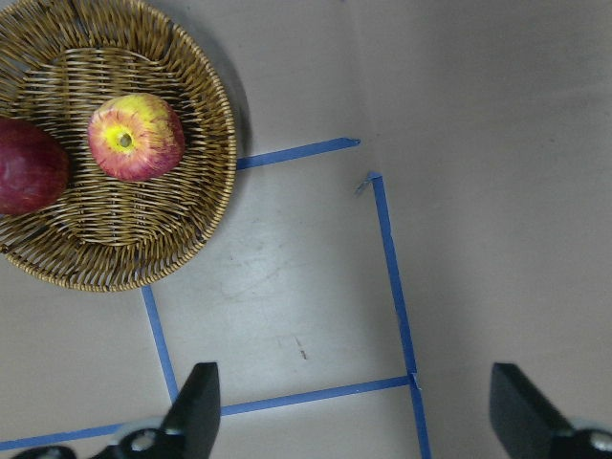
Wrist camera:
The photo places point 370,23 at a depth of three hundred eighty-five millimetres.
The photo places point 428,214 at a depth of four hundred nine millimetres.
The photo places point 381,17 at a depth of three hundred eighty-four millimetres.
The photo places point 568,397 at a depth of four hundred thirty-three millimetres.
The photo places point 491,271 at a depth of four hundred fifteen millimetres.
